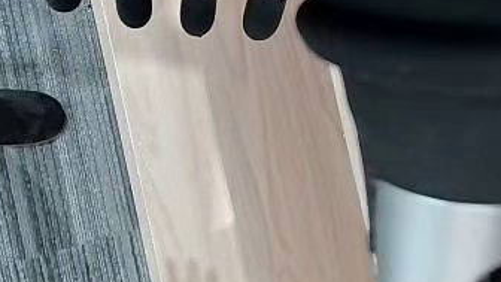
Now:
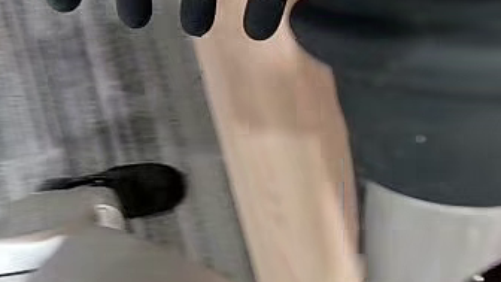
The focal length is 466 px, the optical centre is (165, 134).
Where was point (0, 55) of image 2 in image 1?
out of view
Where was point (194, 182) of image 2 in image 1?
[72, 111]
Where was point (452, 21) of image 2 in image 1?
on the gripper
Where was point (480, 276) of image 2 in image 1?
on the gripper
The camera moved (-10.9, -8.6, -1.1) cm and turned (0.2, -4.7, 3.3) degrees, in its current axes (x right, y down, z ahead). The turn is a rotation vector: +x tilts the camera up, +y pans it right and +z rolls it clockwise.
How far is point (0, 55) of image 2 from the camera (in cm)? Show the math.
Same point in image 1: out of view, so can't triangulate
Estimated depth ≈ 57.6 cm
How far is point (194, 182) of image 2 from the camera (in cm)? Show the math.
Same point in image 1: (72, 111)
Lens distortion: small
Without the rotation = (72, 111) rotated by (-0.2, 4.7, -3.3) degrees = (110, 117)
Disparity in x = 110 - 194 = -84 px
Pixels from centre = 110 - 165 = -55 px
Depth = (focal length · move right - pixels from centre · move ahead) / disparity = (466 · (-10.9) - (-55) · (-1.1)) / (-84) = (-5079.4 - 60.5) / (-84) = -5139.9 / (-84) = 61.2 cm
